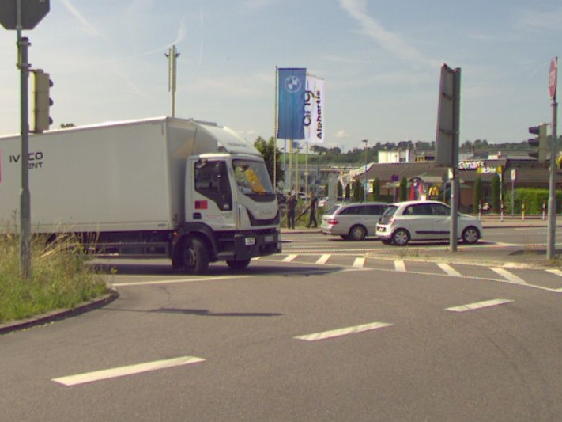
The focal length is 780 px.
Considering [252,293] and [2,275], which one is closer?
[2,275]

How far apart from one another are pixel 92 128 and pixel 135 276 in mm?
3775

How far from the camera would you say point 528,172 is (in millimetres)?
69939

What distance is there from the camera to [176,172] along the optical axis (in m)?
18.2

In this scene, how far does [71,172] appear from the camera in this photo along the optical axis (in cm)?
1902

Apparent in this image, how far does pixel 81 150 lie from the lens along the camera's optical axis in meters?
18.9

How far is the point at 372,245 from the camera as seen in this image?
1123 inches

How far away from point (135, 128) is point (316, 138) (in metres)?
26.2

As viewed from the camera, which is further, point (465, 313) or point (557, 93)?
point (557, 93)

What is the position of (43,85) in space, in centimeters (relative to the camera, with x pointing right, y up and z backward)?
(-338, 172, -1083)

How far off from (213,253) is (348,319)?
30.4 feet

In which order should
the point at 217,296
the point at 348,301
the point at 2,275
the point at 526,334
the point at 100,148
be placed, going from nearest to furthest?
1. the point at 526,334
2. the point at 2,275
3. the point at 348,301
4. the point at 217,296
5. the point at 100,148

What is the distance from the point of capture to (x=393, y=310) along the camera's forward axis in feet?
34.2

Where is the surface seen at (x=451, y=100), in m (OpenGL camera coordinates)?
(4.80, 3.10, -24.12)

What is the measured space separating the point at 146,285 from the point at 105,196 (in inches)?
176

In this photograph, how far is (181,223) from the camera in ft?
60.0

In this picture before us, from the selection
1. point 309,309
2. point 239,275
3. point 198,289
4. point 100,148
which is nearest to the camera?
point 309,309

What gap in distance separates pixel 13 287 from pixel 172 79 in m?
47.2

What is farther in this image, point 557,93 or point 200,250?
point 557,93

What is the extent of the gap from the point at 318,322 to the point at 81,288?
11.4 ft

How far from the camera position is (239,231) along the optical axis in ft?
57.7

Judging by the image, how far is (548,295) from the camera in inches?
487

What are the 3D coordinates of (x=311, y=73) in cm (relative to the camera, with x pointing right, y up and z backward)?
(154, 724, -4387)
